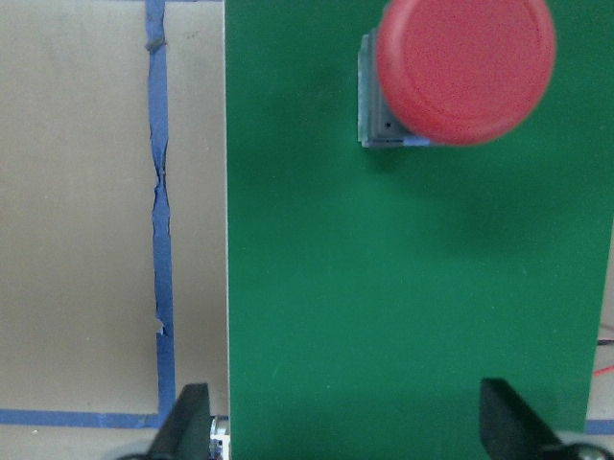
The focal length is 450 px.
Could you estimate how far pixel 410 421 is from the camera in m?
0.188

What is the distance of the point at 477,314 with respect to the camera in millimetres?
179

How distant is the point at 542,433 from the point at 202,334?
0.619ft

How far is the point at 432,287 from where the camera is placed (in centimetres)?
17.7

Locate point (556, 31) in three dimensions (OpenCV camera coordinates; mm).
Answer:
(89, -72, 160)

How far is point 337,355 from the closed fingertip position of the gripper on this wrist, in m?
0.023

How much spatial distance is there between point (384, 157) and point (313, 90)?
0.036 m

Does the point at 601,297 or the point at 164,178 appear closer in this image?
the point at 601,297

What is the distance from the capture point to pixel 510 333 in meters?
0.180

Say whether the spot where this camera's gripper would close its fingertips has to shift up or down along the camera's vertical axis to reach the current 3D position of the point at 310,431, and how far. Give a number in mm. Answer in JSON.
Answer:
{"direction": "down", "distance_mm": 28}

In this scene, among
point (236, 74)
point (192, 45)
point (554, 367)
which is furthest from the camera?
point (192, 45)

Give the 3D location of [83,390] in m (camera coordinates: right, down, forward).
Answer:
(-0.133, 0.095, 0.262)

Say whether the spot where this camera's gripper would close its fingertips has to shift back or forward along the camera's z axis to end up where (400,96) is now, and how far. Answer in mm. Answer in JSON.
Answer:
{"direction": "back", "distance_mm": 54}

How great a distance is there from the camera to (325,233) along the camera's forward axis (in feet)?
0.567

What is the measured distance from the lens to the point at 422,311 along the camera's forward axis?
0.179 m

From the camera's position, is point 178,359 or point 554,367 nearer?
point 554,367

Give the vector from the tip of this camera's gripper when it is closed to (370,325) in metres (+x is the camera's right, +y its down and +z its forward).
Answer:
(0.013, -0.019, 0.020)

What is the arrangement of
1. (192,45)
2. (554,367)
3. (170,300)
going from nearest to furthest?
(554,367), (192,45), (170,300)

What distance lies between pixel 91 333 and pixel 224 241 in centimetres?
9.5

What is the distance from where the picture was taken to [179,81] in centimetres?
23.2

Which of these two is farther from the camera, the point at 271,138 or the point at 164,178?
the point at 164,178

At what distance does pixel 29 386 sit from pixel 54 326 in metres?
0.042

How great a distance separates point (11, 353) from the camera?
10.16 inches

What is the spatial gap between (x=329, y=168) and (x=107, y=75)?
140 millimetres

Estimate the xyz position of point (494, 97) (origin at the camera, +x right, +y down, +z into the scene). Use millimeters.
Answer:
(44, -31, 105)

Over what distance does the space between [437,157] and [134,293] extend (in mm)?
180

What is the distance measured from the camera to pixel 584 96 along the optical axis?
0.535ft
